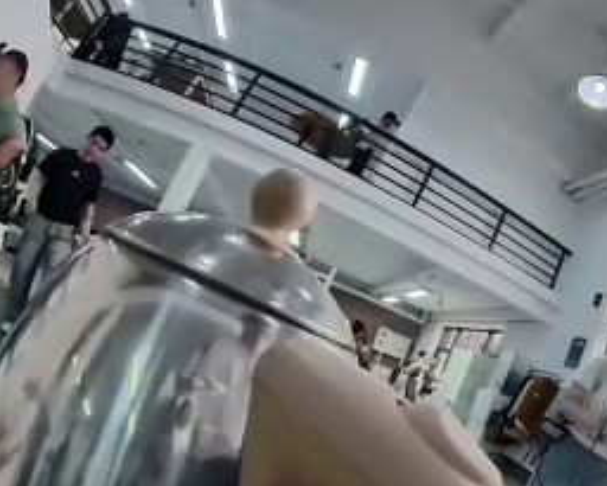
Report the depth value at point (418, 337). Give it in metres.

approximately 6.195 metres

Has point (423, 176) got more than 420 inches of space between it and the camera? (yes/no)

no

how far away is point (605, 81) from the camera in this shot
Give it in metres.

approximately 3.291 metres

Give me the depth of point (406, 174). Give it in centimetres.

approximately 464.1 centimetres

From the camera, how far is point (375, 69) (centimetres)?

approximately 505.0 centimetres

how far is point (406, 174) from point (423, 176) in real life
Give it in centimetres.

approximately 27.9 centimetres

